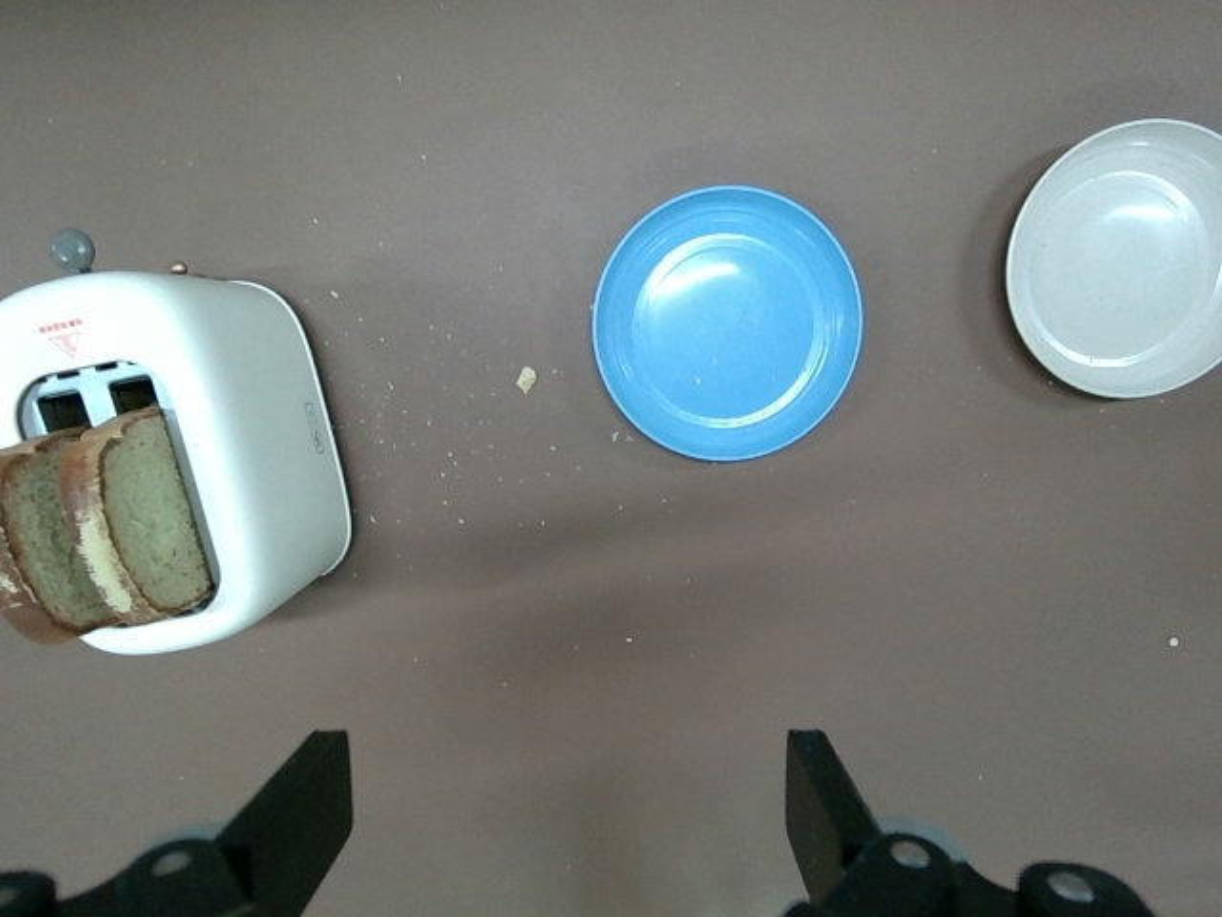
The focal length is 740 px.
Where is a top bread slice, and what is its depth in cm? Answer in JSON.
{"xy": [128, 516], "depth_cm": 36.7}
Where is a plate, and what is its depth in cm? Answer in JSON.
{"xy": [728, 304], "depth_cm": 55.3}
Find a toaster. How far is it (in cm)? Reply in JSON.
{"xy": [100, 344], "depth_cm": 40.5}
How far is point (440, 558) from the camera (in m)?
0.592
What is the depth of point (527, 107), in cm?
53.7
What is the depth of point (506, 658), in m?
0.607
